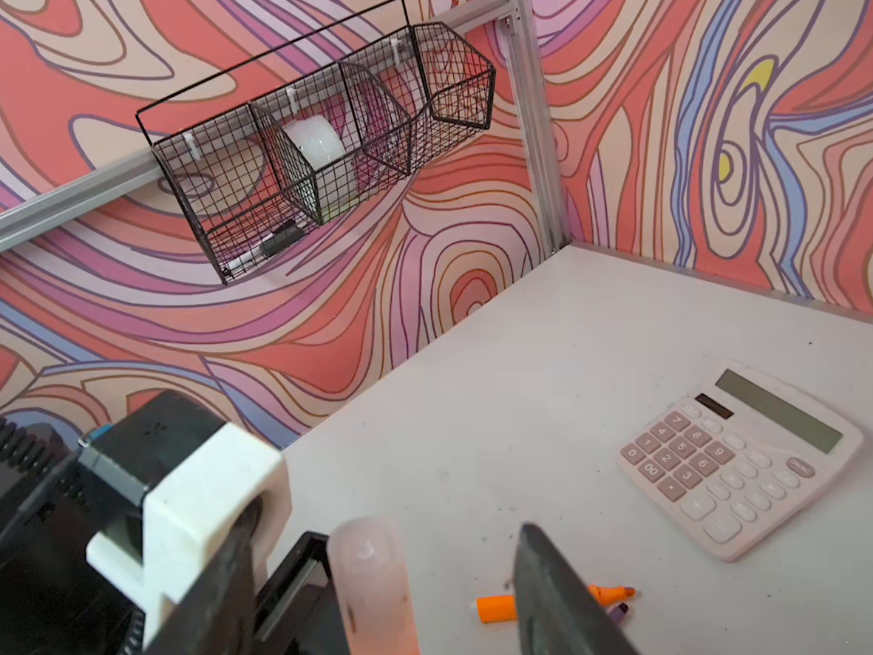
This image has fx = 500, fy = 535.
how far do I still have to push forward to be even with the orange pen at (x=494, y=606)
17.5 centimeters
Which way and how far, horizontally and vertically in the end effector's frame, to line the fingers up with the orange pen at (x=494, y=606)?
right: 9.8 centimeters, down: 31.0 centimeters
